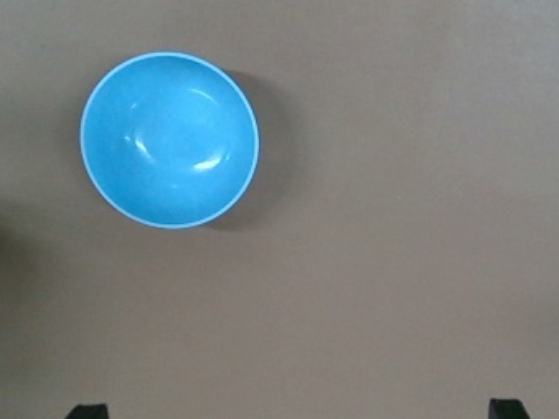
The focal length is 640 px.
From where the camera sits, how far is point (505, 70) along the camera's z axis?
1.684ft

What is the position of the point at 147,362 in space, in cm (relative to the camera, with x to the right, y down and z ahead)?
(-11.7, 13.6, 59.7)

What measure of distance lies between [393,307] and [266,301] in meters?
0.113

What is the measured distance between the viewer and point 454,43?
1.679 ft

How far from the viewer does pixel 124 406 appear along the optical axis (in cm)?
60.9

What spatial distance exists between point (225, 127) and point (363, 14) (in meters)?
0.148

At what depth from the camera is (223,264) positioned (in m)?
0.571

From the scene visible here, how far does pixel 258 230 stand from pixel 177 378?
158mm

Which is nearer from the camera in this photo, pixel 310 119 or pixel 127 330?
pixel 310 119

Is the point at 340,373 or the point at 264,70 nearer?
the point at 264,70

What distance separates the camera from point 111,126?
516mm

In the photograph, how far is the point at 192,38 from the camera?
20.82 inches

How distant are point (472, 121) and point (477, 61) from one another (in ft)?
0.163

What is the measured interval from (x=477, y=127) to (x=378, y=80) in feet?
0.307

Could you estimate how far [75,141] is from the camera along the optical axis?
1.824ft

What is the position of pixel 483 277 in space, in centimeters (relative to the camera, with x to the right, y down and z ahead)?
(18.2, 6.1, 55.6)

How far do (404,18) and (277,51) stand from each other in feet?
0.355

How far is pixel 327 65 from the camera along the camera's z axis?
525 millimetres

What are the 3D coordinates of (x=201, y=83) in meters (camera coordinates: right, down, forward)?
(-0.061, -0.101, 0.514)

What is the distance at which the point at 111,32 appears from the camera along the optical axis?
1.746 feet
